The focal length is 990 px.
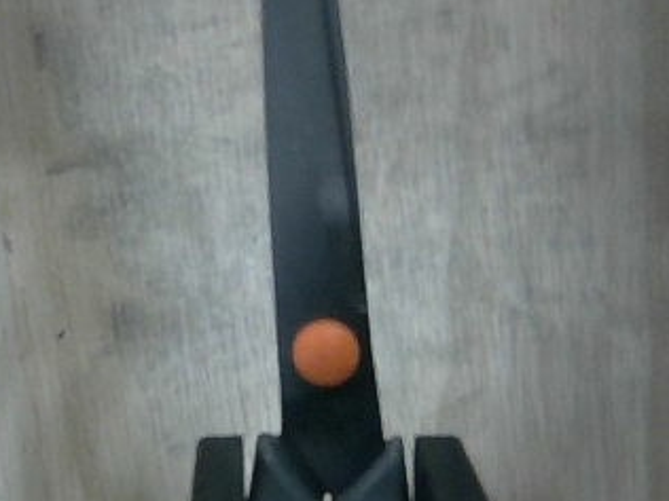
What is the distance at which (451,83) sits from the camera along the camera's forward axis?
0.240m

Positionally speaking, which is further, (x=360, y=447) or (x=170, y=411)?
(x=170, y=411)

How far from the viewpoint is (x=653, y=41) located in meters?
0.237

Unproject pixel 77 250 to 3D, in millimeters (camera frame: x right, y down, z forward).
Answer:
(-65, 0, 245)

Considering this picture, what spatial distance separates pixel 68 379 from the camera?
0.244 metres

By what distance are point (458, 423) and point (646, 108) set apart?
89 mm

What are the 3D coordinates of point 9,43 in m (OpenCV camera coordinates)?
(-0.075, -0.048, 0.225)

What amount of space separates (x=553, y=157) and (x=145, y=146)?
100 mm

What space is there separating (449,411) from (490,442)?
0.043 feet

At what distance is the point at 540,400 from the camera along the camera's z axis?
252 mm

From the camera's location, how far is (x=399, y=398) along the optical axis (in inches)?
9.97

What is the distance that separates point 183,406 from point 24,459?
46 mm

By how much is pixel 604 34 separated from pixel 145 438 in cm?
15.1

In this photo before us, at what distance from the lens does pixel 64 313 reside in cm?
24.2

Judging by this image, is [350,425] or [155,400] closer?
[350,425]

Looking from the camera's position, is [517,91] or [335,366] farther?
[517,91]

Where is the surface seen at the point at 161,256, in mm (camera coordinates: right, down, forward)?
(-44, 2, 250)

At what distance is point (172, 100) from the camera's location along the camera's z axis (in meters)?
0.243

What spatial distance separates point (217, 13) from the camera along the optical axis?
24.0 centimetres

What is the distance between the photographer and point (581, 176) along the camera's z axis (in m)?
0.242

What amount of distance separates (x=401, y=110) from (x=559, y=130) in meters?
0.038
